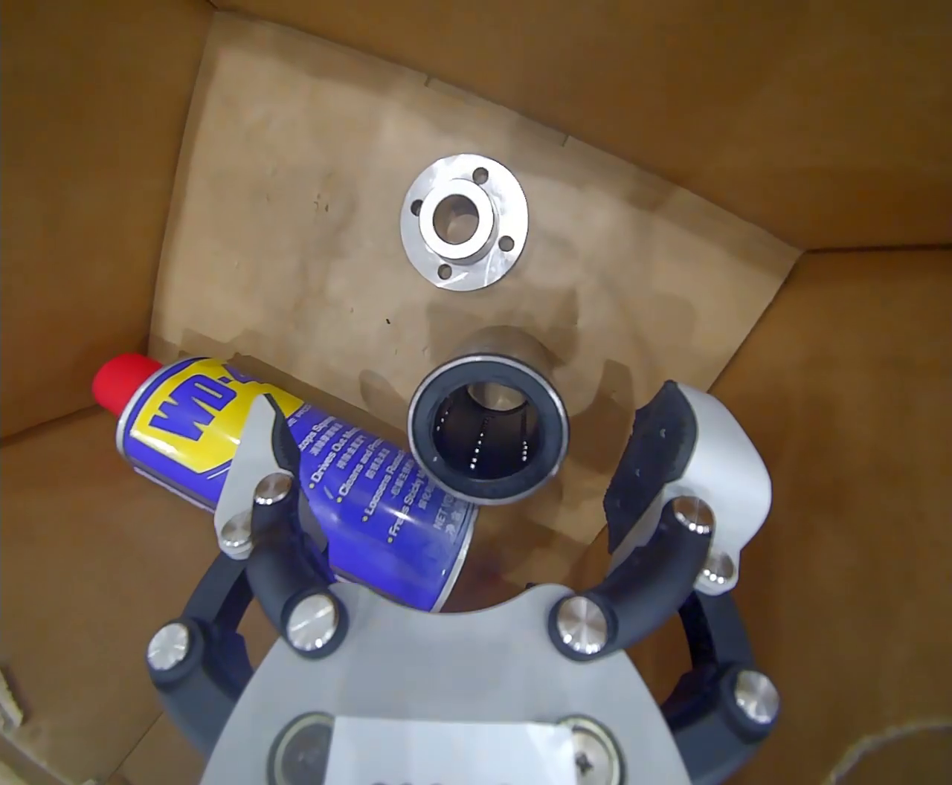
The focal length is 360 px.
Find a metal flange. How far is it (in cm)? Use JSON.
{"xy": [465, 221], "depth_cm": 15.3}
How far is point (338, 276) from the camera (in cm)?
17.1
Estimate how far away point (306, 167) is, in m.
0.158
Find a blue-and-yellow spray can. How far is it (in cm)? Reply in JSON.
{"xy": [186, 417], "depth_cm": 14.2}
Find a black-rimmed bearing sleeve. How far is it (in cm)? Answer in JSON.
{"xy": [486, 438], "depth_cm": 14.3}
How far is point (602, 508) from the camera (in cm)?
17.8
